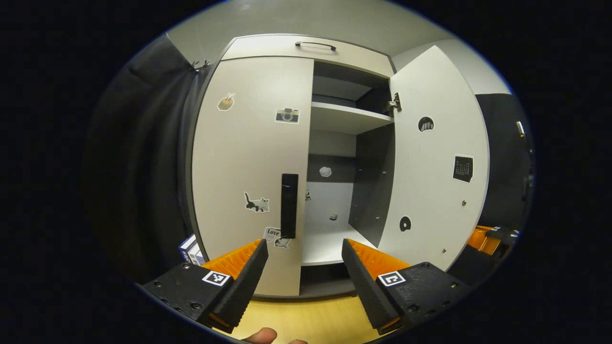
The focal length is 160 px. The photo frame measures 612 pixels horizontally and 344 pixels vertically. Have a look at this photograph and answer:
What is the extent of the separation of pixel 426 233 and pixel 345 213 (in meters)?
0.431

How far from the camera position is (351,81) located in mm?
396

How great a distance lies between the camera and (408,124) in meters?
0.298

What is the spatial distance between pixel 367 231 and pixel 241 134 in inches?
20.49

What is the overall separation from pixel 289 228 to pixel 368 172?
1.224 ft

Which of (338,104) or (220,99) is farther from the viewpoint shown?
(338,104)

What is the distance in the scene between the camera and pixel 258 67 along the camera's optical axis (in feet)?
0.856

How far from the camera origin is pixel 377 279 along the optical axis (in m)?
0.062

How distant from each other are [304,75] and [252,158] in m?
0.240

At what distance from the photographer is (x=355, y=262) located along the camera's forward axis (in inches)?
3.75

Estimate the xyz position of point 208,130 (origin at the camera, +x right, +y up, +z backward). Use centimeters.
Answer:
(-20.5, 10.4, -26.4)

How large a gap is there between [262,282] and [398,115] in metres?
0.643

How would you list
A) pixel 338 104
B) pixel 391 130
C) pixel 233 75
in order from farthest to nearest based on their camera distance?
pixel 338 104
pixel 391 130
pixel 233 75

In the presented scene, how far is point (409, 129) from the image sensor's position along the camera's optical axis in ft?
0.981

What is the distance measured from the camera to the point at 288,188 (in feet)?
0.859

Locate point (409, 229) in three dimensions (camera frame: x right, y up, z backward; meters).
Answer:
(0.250, -0.153, -0.287)

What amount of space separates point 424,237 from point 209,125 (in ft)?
1.768

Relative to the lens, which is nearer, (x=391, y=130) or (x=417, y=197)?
(x=417, y=197)

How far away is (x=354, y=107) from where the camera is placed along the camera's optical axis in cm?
58.9

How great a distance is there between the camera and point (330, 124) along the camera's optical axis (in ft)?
1.619

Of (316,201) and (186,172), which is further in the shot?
(316,201)

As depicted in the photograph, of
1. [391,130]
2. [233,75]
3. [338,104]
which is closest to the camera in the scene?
[233,75]

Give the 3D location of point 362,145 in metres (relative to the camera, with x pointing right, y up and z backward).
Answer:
(0.219, 0.126, -0.559)
